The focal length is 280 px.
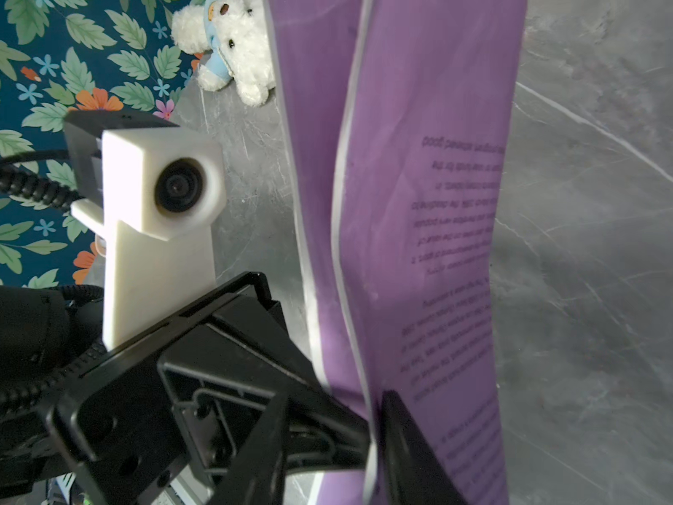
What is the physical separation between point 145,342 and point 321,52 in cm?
11.6

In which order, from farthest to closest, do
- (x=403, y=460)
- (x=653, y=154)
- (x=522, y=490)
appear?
(x=653, y=154) > (x=522, y=490) > (x=403, y=460)

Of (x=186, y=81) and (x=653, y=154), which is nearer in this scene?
(x=653, y=154)

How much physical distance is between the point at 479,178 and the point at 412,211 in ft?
0.133

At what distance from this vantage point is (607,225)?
23.5 centimetres

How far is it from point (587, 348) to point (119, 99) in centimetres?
79.1

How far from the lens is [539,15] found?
1.017ft

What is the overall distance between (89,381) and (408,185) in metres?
0.128

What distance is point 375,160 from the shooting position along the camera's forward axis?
0.088 meters

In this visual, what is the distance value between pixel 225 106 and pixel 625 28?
52.3 centimetres

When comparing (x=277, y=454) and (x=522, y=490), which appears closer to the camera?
(x=277, y=454)

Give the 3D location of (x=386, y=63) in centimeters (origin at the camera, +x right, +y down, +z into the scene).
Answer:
(1.4, -5.1, 8.2)

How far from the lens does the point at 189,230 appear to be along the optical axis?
103mm

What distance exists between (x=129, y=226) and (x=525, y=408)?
0.277m

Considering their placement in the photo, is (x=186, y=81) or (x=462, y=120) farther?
(x=186, y=81)

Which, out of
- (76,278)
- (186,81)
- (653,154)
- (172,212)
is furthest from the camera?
(186,81)

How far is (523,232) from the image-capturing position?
0.843 feet

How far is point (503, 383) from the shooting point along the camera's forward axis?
23.2cm

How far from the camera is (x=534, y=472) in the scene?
0.692 feet

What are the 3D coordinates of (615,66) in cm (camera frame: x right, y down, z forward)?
(25.8, -16.1, 26.6)

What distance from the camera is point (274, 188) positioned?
38.9 cm

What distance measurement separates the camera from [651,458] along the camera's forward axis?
19.2 centimetres

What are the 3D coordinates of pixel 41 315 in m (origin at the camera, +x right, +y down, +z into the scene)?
(-0.152, 0.030, 0.140)
